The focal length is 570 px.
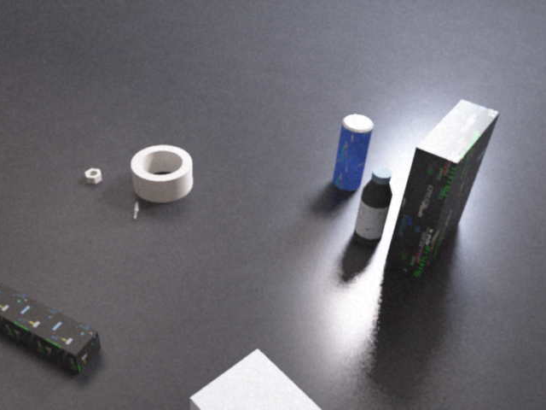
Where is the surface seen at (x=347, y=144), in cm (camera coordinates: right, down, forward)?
(12.9, -10.4, 99.7)

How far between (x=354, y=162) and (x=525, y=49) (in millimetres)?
869

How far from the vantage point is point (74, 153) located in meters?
1.096

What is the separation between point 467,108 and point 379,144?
319 mm

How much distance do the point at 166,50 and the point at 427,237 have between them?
0.904 metres

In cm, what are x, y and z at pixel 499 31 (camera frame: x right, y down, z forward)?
(65.3, -50.1, 168.7)

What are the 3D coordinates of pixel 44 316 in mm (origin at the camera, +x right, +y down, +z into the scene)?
(-303, 148, 749)

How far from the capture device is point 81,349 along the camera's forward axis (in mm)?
716

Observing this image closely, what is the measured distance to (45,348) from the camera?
28.97 inches

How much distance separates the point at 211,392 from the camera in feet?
2.276

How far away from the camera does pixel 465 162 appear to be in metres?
0.809

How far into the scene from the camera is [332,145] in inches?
46.22

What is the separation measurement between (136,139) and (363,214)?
499 millimetres

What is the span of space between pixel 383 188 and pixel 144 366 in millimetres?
436

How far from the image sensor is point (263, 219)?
0.986m

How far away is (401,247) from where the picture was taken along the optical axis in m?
0.893

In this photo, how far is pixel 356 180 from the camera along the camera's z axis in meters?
1.044

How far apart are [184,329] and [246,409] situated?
16.3 cm
